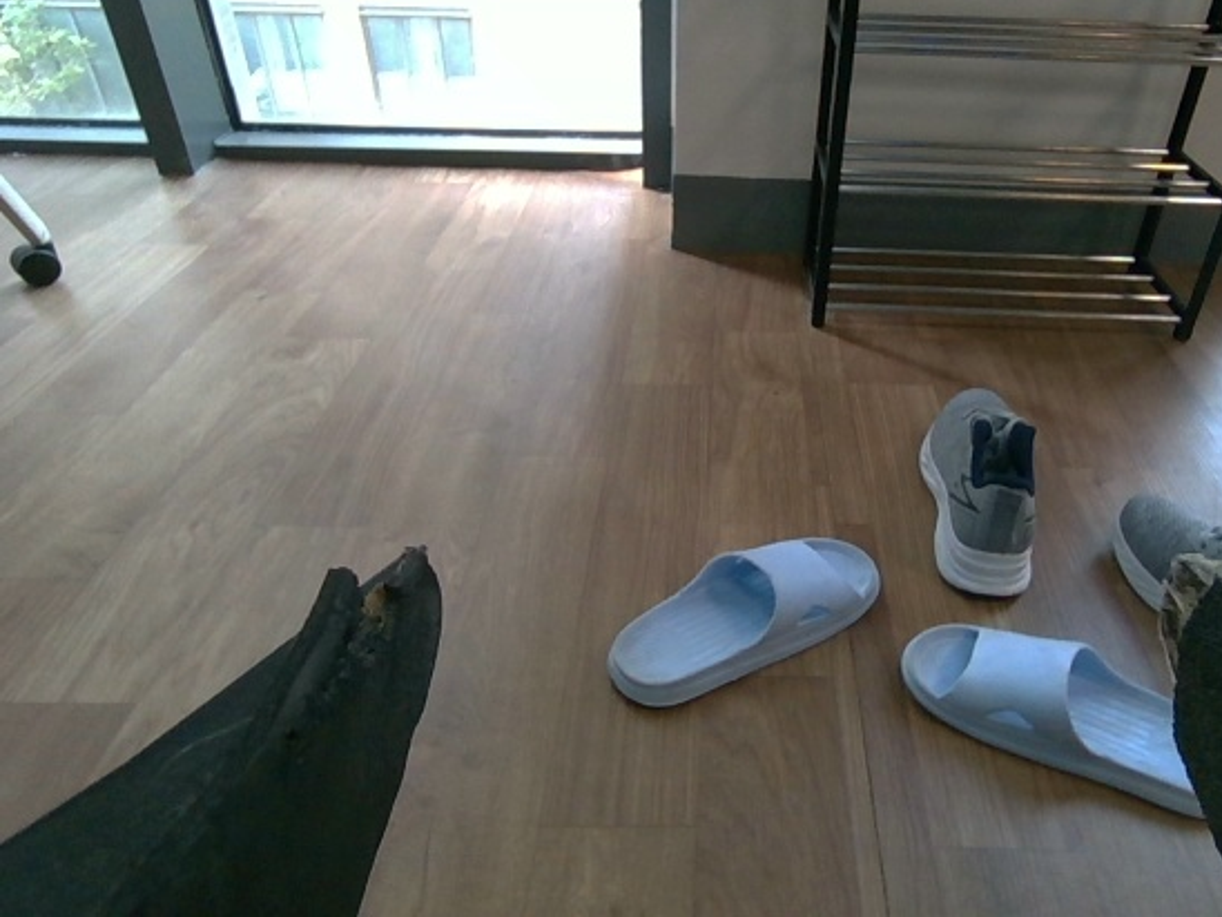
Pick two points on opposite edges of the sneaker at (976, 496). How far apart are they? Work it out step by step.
Real span ≈ 18.5 cm
Opposite edges: (976, 389), (976, 592)
Span in the image = 592 − 389 = 203 px
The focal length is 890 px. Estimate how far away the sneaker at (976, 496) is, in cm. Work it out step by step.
Depth = focal length × real span / span in the image = 890 × 18.5 / 203 = 81.1 cm
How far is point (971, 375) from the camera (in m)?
1.024
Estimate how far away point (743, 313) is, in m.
1.166
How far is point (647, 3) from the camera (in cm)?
137.7
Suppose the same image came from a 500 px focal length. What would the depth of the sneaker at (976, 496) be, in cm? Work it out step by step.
Depth = focal length × real span / span in the image = 500 × 18.5 / 203 = 45.6 cm
